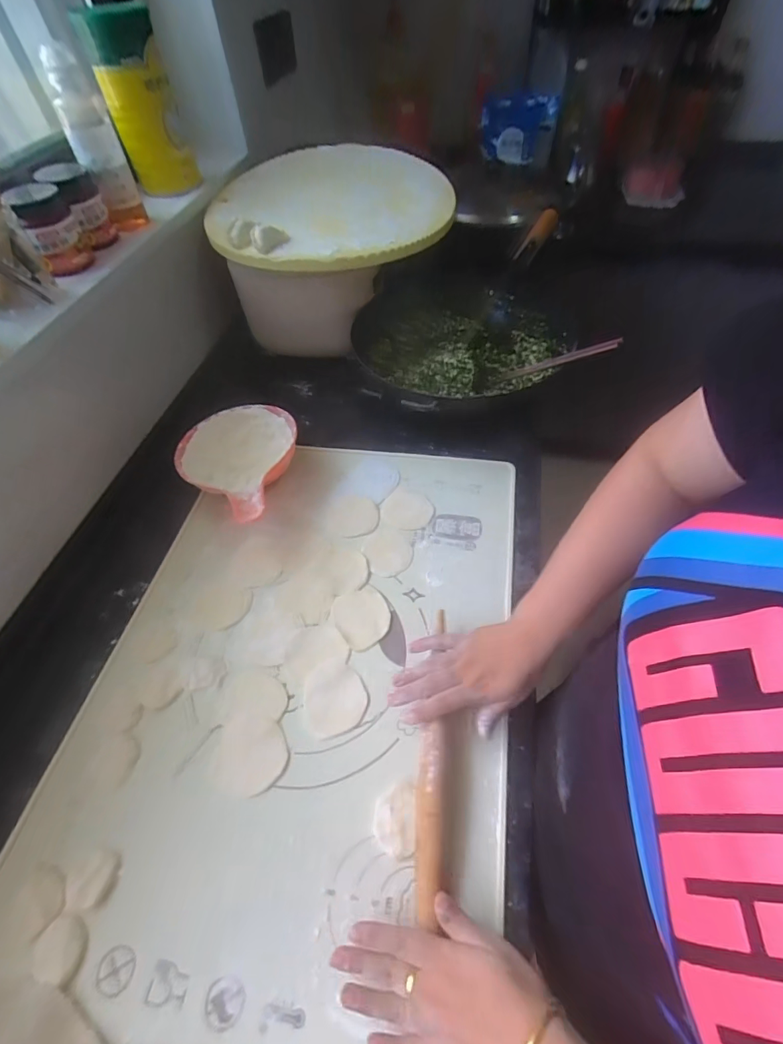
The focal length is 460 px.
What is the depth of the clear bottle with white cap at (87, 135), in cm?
63.8
